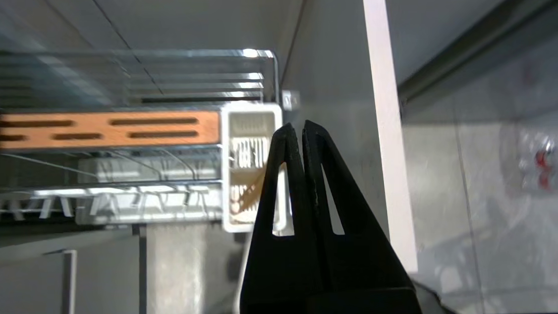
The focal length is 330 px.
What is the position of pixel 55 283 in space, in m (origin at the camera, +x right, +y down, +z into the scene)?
(-0.332, 0.188, 0.474)

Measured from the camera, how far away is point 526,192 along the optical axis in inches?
39.80

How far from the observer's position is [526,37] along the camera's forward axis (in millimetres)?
515

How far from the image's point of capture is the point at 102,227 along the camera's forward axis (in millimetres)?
721

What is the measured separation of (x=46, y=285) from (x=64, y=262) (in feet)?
0.174

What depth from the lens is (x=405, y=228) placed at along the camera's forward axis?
0.631 ft

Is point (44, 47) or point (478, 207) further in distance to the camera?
point (478, 207)

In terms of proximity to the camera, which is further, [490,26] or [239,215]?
[490,26]

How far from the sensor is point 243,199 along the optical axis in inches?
16.69

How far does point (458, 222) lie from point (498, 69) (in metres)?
0.552

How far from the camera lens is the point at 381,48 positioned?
22.2 centimetres

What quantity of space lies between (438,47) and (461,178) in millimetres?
496

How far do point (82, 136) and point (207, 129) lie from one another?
0.525 feet

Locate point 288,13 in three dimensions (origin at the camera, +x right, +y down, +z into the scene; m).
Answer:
(0.014, -0.224, 0.507)

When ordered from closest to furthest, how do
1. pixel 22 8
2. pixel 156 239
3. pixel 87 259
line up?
pixel 22 8, pixel 87 259, pixel 156 239

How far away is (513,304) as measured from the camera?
3.387ft

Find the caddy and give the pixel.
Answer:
(251,118)

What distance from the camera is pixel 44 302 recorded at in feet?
1.461
